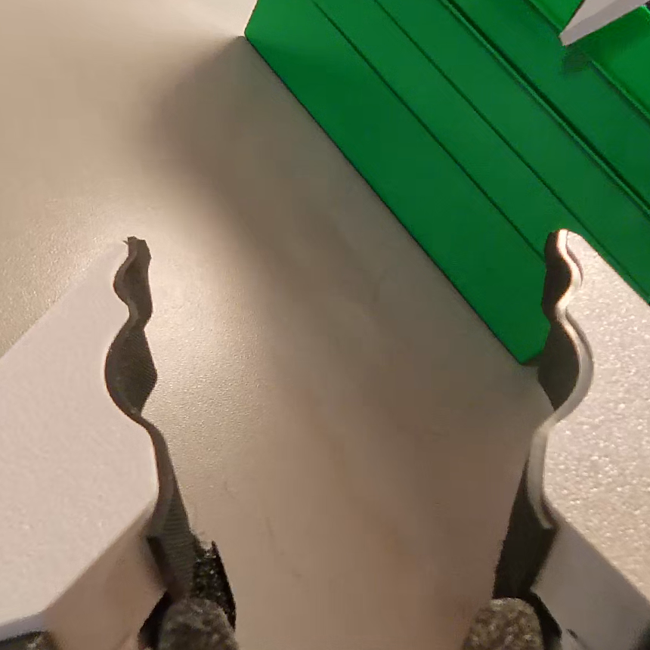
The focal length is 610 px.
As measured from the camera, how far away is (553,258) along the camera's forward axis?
121 mm

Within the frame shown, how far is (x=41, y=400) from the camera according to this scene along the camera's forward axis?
89mm

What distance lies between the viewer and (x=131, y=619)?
73 millimetres

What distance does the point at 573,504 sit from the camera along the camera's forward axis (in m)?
0.071

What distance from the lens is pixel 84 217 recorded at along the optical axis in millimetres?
212

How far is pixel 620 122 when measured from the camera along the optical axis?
24.6 centimetres

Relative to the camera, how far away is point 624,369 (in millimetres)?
89

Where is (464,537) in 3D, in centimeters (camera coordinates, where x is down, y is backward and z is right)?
(7.6, -22.2, 5.2)

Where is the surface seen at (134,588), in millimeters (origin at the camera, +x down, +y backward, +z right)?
(29, -72, -21)

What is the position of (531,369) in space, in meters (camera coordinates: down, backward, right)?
(0.023, -0.329, 0.115)

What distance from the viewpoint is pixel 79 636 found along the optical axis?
0.217 feet

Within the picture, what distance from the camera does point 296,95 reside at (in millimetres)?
358
